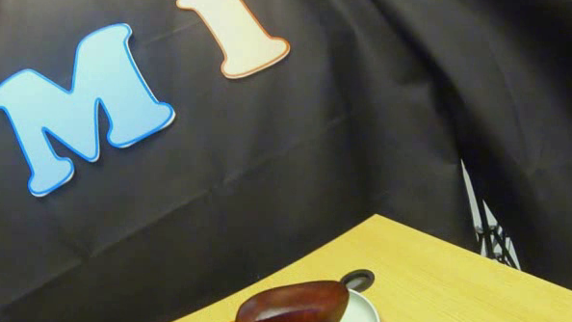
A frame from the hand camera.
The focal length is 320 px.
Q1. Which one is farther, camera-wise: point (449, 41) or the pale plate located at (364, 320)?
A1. point (449, 41)

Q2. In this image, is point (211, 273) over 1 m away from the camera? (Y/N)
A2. N

